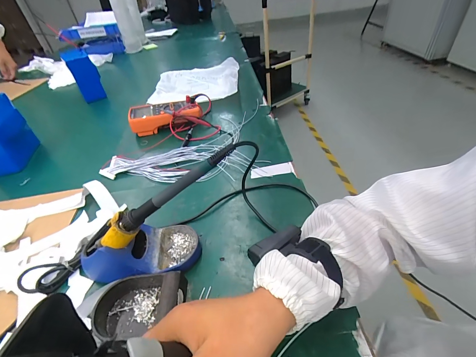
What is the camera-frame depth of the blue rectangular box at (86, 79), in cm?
84.9
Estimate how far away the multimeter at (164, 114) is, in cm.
66.6
